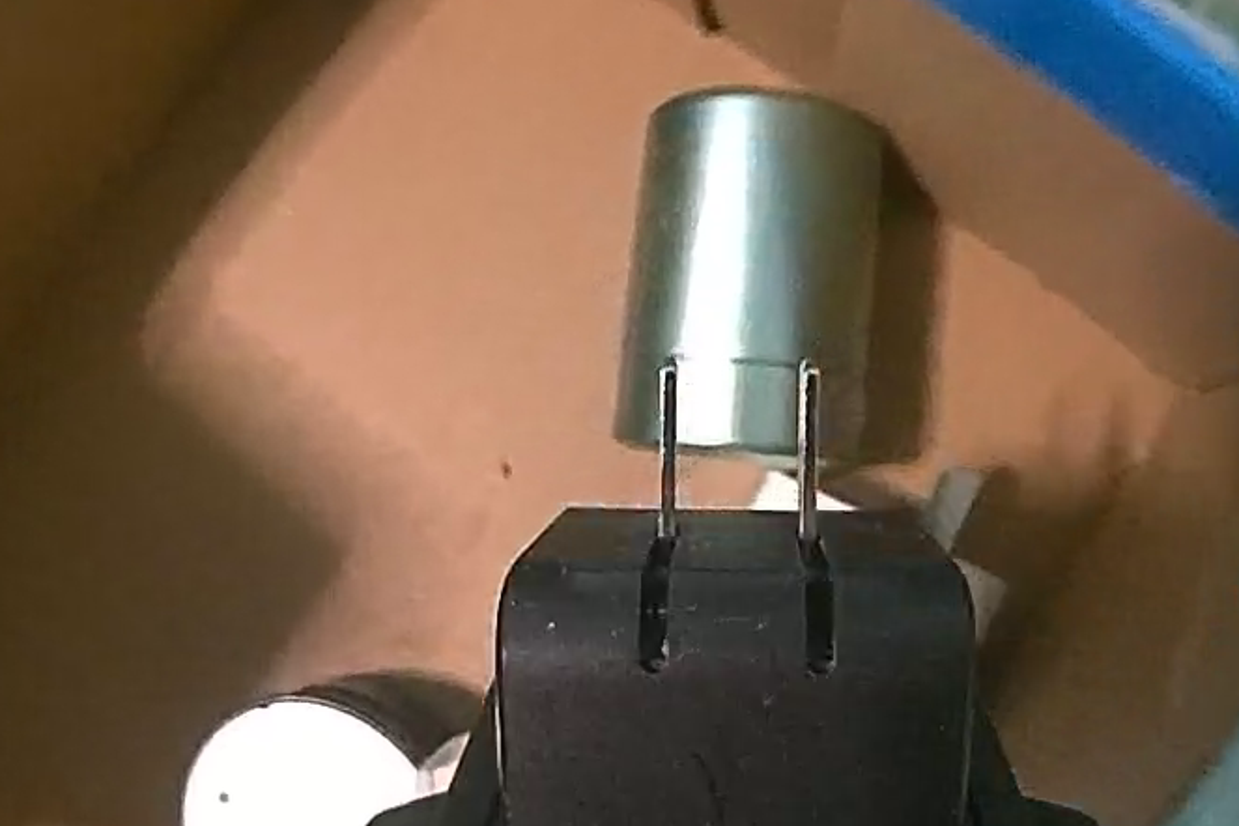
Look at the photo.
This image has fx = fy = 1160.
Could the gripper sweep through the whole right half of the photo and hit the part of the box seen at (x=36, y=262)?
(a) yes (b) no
b
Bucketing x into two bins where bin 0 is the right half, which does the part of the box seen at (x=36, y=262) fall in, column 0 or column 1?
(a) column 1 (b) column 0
a
